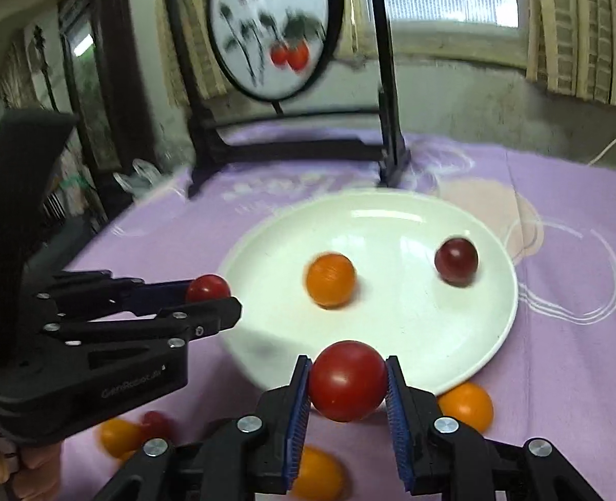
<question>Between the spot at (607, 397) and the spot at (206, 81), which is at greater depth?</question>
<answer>spot at (206, 81)</answer>
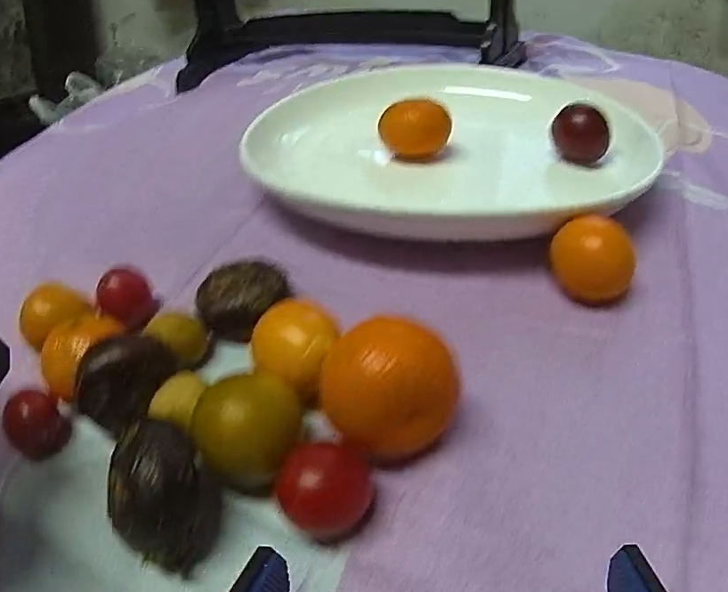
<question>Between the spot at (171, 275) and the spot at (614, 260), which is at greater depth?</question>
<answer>spot at (171, 275)</answer>
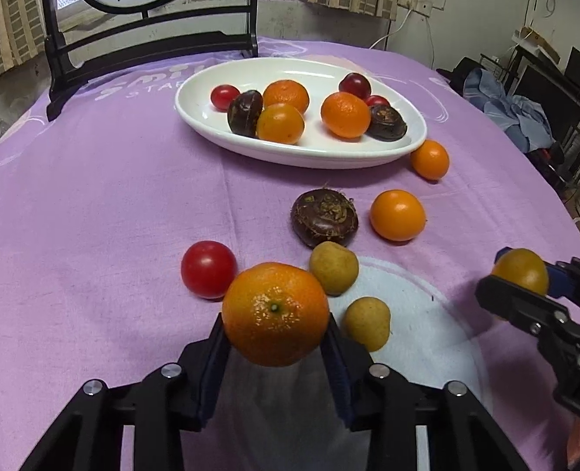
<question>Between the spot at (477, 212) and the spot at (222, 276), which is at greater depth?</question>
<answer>spot at (477, 212)</answer>
